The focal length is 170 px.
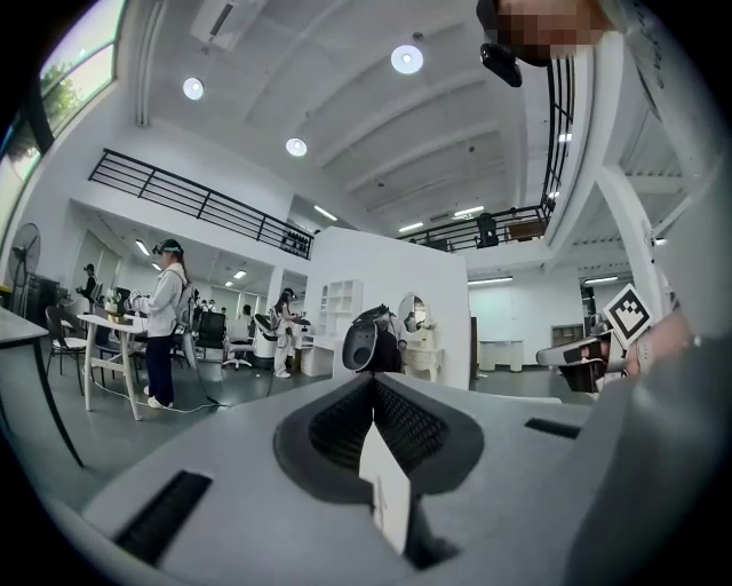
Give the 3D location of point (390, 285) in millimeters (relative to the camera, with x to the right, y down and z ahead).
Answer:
(365, -79, 2820)

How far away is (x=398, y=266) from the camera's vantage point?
2.803 meters

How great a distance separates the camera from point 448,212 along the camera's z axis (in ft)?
20.095

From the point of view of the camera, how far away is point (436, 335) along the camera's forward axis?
221.2 cm

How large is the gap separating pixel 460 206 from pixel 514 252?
3947mm

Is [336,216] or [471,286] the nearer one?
[471,286]

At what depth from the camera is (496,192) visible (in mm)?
4837

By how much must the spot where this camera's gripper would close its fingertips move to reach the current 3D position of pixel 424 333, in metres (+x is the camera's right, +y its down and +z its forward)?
(0.727, 0.511, 2.042)

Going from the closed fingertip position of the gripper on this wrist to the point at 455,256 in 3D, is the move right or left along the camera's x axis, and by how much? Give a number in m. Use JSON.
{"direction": "right", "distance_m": 1.231}

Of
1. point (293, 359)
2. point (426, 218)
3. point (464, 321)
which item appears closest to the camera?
point (464, 321)

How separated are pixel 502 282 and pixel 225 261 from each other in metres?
7.188

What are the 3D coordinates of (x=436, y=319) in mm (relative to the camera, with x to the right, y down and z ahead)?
(934, 407, 2266)

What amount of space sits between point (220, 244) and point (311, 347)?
109.62 inches

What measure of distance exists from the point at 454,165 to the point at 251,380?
7133 mm

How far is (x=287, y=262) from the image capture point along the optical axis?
4001 millimetres

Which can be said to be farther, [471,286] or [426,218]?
[426,218]

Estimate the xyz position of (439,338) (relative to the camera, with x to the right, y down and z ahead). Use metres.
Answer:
(0.959, 0.645, 2.181)

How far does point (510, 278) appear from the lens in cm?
338.0

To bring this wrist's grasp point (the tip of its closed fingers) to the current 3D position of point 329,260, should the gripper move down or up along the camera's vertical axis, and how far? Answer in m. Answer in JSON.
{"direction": "up", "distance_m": 0.749}

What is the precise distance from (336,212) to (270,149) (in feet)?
9.246

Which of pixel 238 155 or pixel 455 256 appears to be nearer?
pixel 455 256

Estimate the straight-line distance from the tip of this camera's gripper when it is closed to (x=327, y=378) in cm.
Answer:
301.9

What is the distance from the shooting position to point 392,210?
21.845 feet

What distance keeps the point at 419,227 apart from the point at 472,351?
18.454 feet

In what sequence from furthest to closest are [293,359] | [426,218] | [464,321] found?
[426,218] > [293,359] > [464,321]

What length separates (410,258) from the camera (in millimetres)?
2702

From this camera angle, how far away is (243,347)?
2.574 meters
